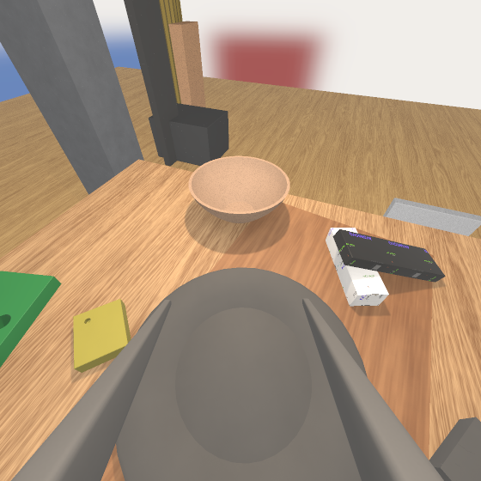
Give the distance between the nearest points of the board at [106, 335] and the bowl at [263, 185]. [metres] 0.176
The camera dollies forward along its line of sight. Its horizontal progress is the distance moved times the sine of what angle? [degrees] 42
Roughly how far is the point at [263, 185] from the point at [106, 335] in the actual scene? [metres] 0.356
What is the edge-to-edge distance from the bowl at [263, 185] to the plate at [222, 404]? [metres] 0.077
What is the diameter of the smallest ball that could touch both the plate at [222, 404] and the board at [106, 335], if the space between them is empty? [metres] 0.005
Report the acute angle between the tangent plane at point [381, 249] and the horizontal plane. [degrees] 17
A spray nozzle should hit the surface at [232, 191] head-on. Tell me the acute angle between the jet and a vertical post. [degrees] 46
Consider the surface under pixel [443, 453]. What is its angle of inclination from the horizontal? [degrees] 90
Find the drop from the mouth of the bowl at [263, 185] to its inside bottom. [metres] 0.070
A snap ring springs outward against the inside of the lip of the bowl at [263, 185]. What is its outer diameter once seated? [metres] 0.167
